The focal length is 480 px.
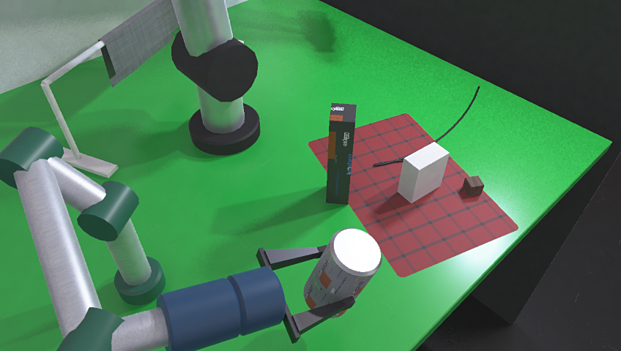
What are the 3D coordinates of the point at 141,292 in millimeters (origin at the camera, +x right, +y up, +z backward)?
(-246, -171, -697)

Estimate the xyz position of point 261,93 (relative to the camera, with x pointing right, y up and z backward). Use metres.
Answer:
(-0.112, 0.190, -1.104)

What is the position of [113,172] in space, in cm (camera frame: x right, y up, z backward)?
(-37.7, 0.5, -91.8)

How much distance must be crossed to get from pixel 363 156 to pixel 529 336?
1.141m

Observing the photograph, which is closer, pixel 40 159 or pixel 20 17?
pixel 40 159

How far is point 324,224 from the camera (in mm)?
831

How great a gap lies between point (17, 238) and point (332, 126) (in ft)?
1.844

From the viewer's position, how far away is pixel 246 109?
100.4 centimetres

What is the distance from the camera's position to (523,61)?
3.858ft

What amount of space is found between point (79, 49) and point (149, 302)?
29.40 inches

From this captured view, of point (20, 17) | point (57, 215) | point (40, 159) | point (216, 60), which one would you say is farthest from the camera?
point (20, 17)

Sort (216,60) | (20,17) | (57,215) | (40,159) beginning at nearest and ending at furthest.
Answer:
(57,215), (40,159), (216,60), (20,17)

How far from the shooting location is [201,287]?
0.512 m

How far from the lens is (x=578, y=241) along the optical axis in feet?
6.423

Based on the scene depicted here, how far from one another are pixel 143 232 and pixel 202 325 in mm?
377

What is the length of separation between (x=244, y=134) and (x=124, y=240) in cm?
37.5

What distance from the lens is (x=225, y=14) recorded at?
80.0 centimetres

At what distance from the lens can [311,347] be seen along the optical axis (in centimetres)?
67.3

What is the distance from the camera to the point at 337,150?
0.771m

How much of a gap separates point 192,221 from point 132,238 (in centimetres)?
19.2

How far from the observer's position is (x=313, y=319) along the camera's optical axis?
0.544 metres

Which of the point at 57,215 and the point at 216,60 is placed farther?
the point at 216,60

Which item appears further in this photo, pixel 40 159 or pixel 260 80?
pixel 260 80
